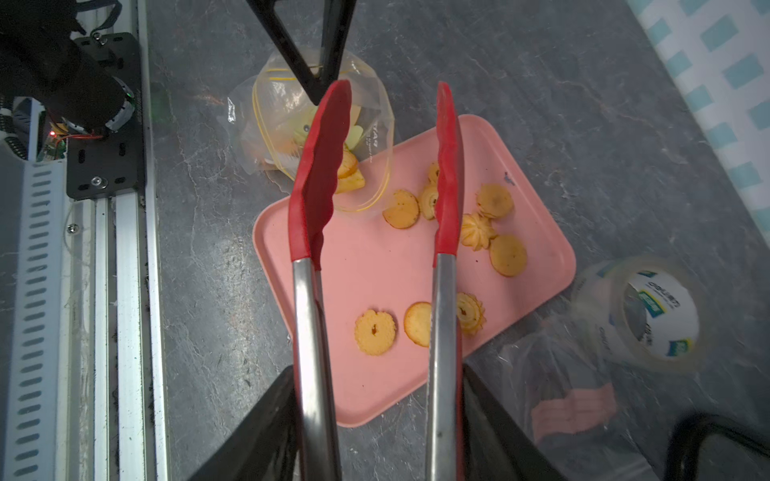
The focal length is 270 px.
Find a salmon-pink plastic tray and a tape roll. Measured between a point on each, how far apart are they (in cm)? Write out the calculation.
Salmon-pink plastic tray: pixel (375, 259), depth ≈ 29.2 cm
Tape roll: pixel (669, 341), depth ≈ 26.9 cm
Offset in the image plane ≈ 30.4 cm
Depth offset = 29.2 − 26.9 = 2.3 cm
Distance = √(offset in the image plane² + depth offset²) = √(30.4² + 2.3²) = 30.5 cm
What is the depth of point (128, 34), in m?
0.332
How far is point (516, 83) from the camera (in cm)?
36.9
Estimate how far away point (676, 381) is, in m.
0.288
